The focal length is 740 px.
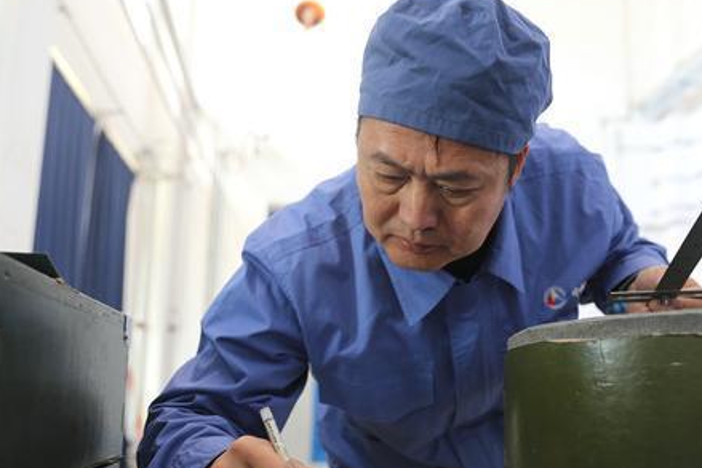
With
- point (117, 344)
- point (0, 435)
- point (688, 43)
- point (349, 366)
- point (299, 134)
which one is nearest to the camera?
point (0, 435)

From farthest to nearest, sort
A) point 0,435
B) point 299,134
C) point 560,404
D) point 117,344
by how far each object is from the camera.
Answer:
1. point 299,134
2. point 117,344
3. point 560,404
4. point 0,435

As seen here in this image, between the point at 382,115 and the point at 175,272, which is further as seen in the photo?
the point at 175,272

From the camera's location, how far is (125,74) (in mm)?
4028

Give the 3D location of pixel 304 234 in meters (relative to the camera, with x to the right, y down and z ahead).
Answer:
(-0.07, 0.00, 1.14)

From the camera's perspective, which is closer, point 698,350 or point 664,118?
point 698,350

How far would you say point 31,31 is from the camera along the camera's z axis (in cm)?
258

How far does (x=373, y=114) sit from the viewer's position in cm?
98

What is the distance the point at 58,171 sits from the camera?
326 centimetres

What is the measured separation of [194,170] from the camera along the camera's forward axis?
4703 millimetres

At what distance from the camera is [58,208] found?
129 inches

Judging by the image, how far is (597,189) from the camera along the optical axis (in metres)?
1.29

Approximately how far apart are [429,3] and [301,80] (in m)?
3.28

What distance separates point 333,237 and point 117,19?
304 cm

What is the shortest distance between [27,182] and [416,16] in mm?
1973

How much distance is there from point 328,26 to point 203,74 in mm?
785

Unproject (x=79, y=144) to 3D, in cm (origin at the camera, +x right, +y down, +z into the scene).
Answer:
(-127, -41, 351)

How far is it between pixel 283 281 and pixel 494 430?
18.4 inches

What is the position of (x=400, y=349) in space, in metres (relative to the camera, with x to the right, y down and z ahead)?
(0.08, 0.17, 1.11)

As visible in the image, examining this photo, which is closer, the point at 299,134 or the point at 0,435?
the point at 0,435

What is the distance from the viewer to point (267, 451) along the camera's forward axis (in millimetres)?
816

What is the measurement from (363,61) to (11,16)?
1769 millimetres

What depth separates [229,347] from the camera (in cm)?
106
